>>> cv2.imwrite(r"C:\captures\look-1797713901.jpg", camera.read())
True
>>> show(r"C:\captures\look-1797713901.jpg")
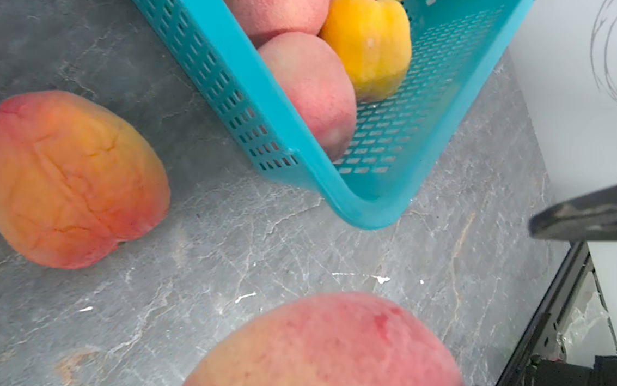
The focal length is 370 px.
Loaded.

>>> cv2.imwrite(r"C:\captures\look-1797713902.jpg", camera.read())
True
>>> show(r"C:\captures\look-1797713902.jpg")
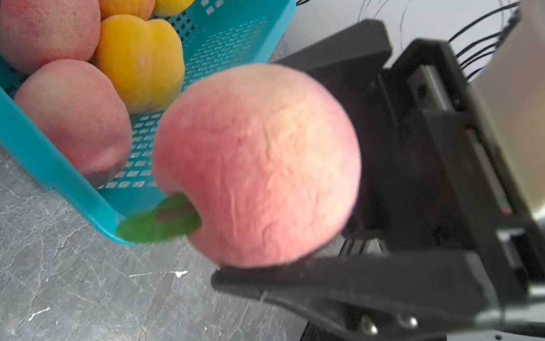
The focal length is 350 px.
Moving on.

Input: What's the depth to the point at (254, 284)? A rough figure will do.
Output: around 12 centimeters
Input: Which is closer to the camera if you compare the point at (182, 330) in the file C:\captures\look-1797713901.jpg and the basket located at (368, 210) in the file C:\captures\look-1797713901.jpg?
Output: the basket located at (368, 210) in the file C:\captures\look-1797713901.jpg
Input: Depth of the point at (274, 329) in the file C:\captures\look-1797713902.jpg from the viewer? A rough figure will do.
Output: around 43 centimeters
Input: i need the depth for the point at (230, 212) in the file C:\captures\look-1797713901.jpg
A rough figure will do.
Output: around 25 centimeters
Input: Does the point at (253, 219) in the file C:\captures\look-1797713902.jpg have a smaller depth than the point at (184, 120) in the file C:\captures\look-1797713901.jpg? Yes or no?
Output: yes
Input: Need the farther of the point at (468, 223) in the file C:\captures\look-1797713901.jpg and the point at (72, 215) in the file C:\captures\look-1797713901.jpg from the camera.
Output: the point at (468, 223) in the file C:\captures\look-1797713901.jpg
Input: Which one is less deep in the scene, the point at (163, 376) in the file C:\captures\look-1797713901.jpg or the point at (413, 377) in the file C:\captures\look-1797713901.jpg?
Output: the point at (413, 377) in the file C:\captures\look-1797713901.jpg
